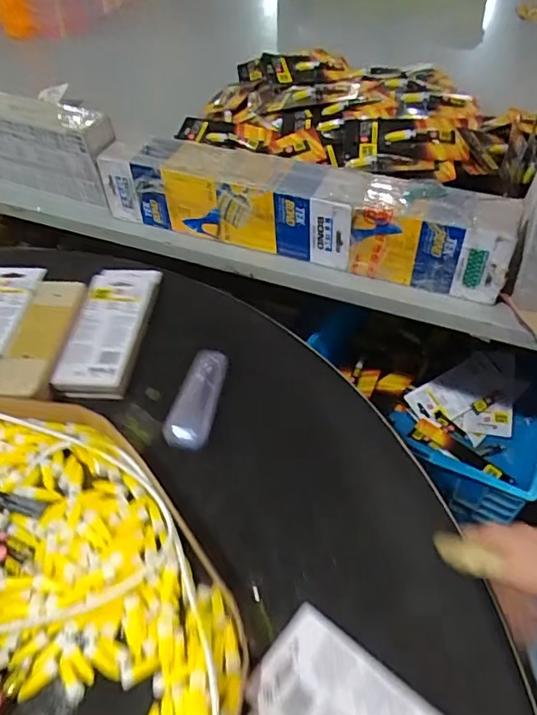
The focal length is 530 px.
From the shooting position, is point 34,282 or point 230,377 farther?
point 34,282

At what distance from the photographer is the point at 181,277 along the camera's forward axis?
0.69m

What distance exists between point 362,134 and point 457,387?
1.401 feet

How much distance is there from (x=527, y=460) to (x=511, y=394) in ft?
0.39

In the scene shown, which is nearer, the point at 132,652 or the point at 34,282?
the point at 132,652

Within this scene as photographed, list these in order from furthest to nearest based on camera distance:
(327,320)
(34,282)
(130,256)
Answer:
(327,320)
(130,256)
(34,282)

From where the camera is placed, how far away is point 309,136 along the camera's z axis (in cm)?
77.5

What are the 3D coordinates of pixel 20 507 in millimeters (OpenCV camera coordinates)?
(-216, 131, 466)

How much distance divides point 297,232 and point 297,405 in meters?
0.22

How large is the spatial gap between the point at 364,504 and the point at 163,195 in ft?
1.50

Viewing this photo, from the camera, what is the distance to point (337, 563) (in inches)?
17.14

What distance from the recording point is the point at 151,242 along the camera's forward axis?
723 mm

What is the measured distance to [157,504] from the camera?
0.45 metres

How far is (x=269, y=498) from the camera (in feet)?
1.54

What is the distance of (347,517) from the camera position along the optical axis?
456 mm

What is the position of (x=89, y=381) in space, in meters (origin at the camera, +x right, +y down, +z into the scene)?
(-0.181, 0.024, 0.541)

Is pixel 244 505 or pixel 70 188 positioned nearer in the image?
pixel 244 505

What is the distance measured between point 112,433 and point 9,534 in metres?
0.12

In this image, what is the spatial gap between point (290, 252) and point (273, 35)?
1.69 m

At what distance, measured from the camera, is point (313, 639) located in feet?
1.25

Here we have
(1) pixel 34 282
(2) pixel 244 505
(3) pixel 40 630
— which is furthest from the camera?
(1) pixel 34 282

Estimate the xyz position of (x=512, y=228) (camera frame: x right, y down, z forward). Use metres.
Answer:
(0.249, -0.132, 0.545)

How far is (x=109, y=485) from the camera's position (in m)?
0.48
